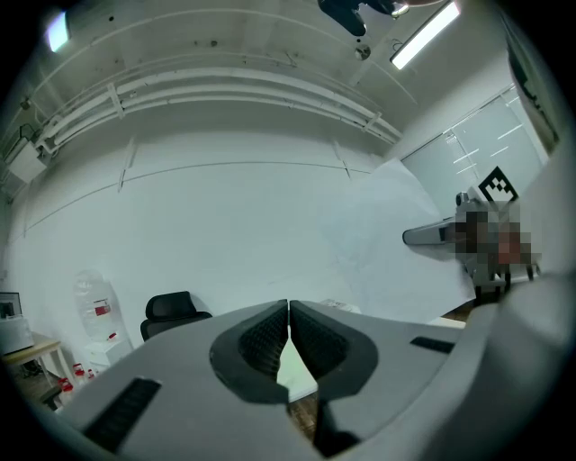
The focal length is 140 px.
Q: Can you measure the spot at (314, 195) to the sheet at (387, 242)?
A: about 1.25 m
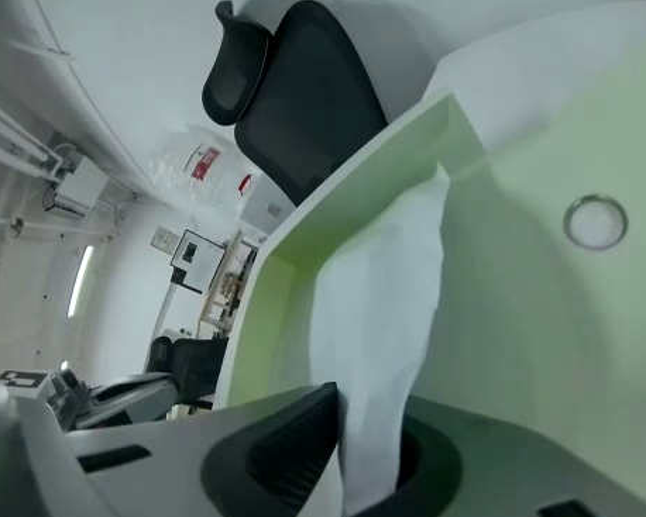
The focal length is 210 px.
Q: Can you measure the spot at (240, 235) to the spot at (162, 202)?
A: about 3.88 m
